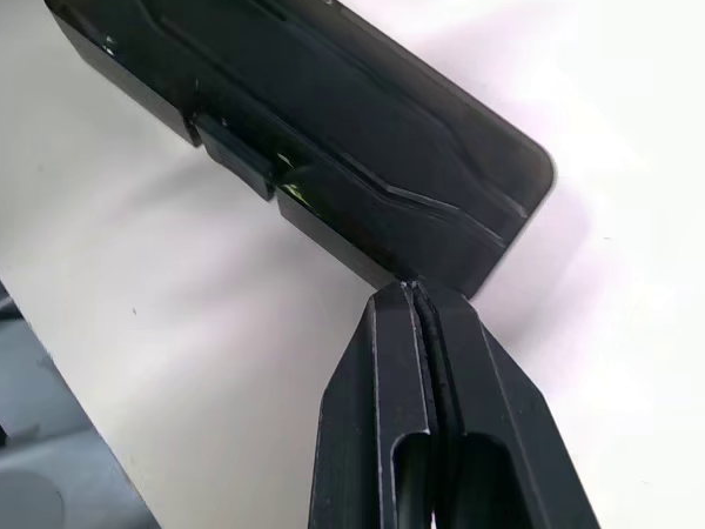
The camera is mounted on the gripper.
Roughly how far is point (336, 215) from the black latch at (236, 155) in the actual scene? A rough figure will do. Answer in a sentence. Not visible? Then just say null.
My estimate is 0.03 m.
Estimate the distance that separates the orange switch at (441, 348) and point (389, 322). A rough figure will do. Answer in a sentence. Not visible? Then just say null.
null
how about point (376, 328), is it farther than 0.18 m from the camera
no
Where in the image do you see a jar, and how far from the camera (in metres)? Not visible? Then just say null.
null
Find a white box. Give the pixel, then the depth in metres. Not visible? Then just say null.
null
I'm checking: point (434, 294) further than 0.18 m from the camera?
no
